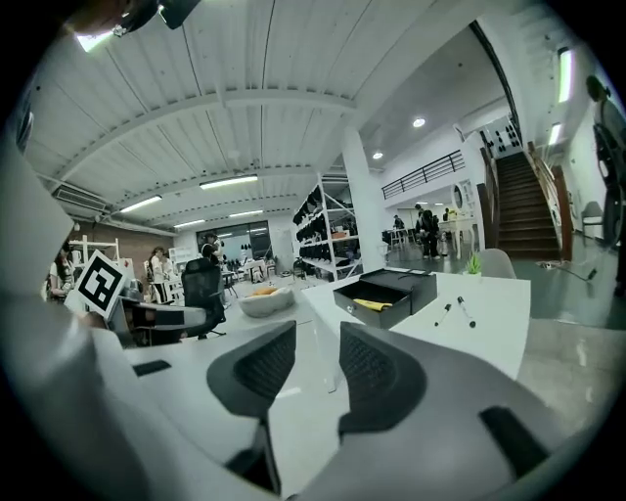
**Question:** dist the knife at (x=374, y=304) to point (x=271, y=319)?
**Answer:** 2.12 m

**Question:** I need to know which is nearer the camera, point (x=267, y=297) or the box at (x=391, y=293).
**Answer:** the box at (x=391, y=293)

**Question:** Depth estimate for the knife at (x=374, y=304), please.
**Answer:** 0.42 m

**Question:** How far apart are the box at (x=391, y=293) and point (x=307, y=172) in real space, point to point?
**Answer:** 3.57 m

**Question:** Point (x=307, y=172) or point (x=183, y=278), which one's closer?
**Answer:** point (x=183, y=278)

